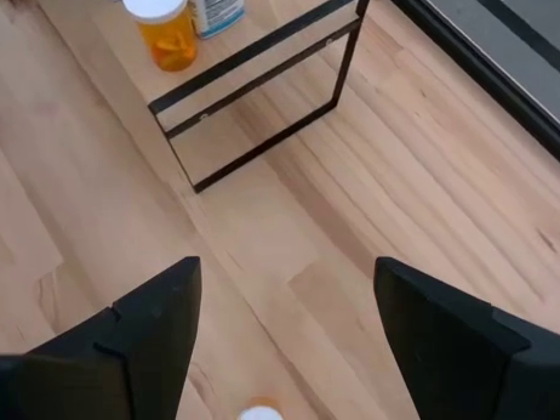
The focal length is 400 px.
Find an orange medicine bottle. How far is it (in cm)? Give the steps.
Pixel: (170, 44)
Edges: (140, 29), (190, 20)
Span in the image = √((190 - 140)² + (29 - 20)²) = 51 px
Physical span ≈ 3.8 cm
Distance = focal length × physical span / span in the image = 400 × 3.8 / 51 = 29.8 cm
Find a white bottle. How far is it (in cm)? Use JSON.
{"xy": [218, 17], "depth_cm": 32.5}
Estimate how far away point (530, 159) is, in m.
0.459
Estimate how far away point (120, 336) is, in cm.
6.3
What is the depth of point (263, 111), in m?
0.486
